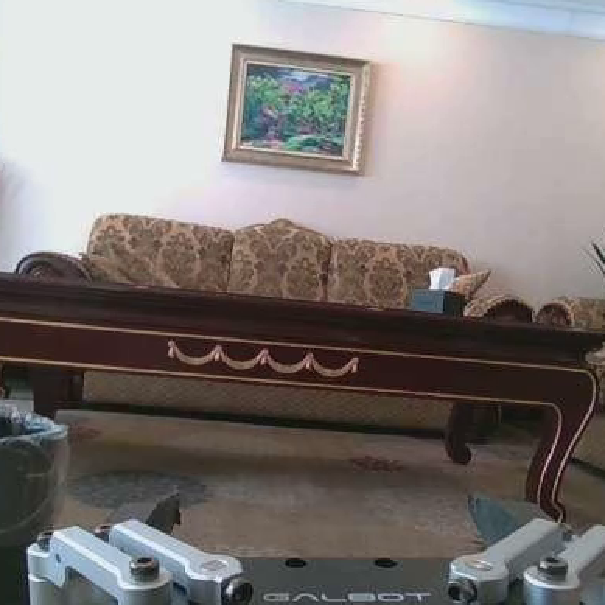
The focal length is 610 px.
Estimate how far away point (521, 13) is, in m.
3.540
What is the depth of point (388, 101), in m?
3.522
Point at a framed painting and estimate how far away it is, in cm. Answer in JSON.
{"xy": [296, 109], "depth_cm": 348.4}
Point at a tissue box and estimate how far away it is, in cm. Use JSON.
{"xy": [439, 296], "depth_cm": 178.6}
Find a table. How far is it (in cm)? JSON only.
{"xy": [272, 353], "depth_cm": 145.3}
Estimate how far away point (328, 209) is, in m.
3.546
